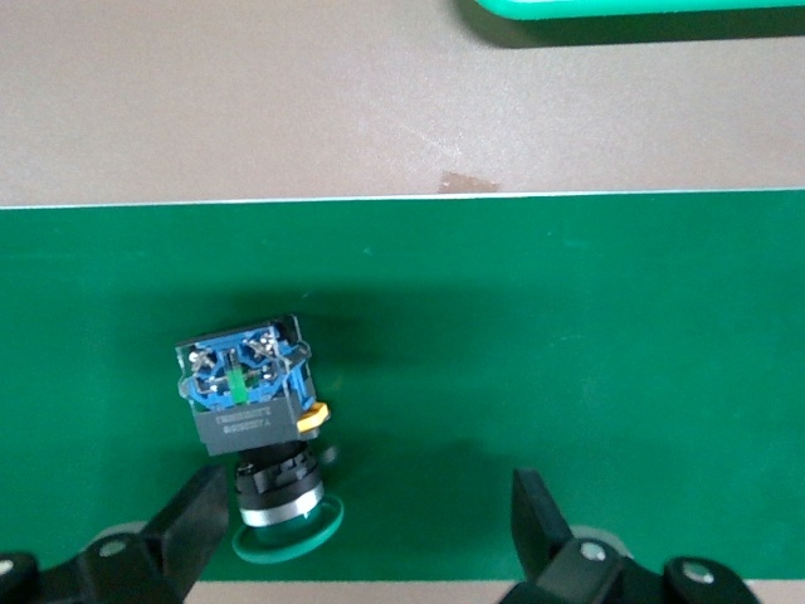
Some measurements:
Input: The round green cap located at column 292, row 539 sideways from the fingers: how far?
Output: Left by 2.8 cm
